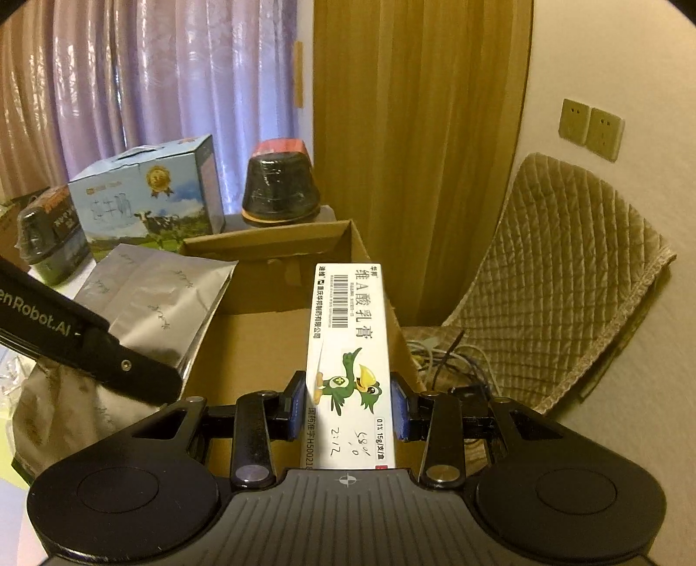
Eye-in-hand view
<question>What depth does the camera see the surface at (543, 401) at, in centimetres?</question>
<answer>It's about 55cm away.</answer>
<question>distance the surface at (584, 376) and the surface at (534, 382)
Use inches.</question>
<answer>It comes to 4in.</answer>
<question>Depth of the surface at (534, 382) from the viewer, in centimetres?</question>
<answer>The camera is 59cm from the surface at (534, 382).</answer>
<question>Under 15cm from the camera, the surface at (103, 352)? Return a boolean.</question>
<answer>True</answer>
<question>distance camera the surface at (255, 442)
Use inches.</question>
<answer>Around 3in.</answer>
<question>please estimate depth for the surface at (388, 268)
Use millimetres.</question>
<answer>The camera is 875mm from the surface at (388, 268).</answer>
